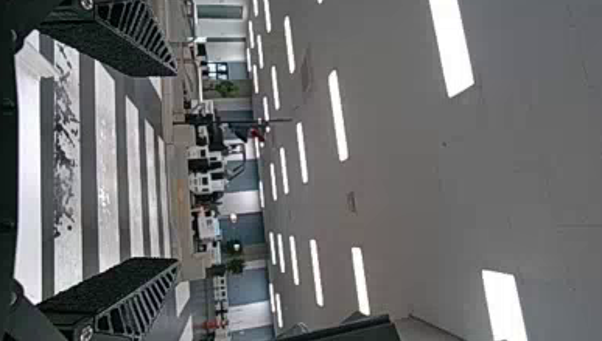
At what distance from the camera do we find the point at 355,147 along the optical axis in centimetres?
423.1

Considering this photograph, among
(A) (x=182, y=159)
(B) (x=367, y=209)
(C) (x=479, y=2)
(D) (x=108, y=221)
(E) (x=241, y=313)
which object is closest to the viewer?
(C) (x=479, y=2)

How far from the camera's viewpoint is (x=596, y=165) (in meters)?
1.442

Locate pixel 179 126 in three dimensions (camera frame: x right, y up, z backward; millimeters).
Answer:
(-2419, 870, -6710)

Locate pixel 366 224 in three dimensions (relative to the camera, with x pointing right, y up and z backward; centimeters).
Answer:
(78.6, -65.6, -408.5)

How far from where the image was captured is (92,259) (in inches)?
107.66

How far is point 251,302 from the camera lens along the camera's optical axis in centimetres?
1310.5

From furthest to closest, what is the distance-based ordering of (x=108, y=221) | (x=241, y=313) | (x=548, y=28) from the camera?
(x=241, y=313) > (x=108, y=221) > (x=548, y=28)

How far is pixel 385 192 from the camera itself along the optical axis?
354.4cm

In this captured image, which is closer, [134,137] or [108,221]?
[108,221]

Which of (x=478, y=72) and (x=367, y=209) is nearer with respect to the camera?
(x=478, y=72)

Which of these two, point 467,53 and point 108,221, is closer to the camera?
point 467,53

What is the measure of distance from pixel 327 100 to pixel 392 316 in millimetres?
3126

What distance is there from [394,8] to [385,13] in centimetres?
19.2

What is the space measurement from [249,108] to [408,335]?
10914 mm

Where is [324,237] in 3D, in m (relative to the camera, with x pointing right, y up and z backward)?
(0.410, -1.180, -5.990)

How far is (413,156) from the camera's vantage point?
2936 mm

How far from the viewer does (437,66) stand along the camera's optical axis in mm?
2488

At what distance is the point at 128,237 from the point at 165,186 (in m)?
2.588

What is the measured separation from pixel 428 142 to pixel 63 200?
8.931 feet

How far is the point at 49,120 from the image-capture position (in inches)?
86.87

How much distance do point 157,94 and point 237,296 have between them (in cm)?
940.2

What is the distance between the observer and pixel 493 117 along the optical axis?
1995 mm
